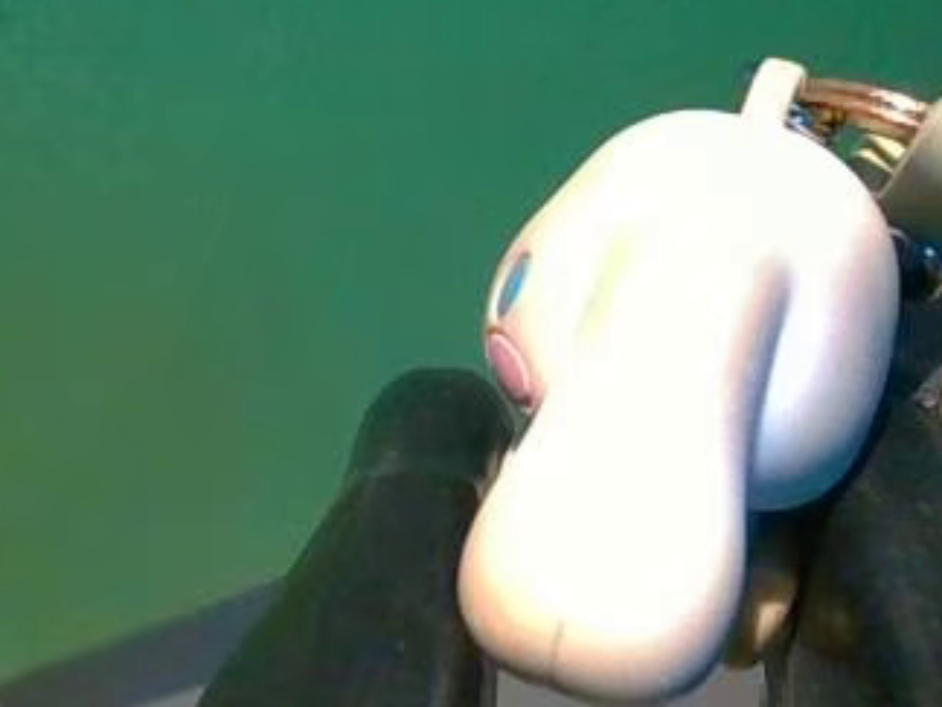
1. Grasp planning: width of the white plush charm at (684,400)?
0.027m
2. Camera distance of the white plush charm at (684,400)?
0.068m
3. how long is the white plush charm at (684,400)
0.038m
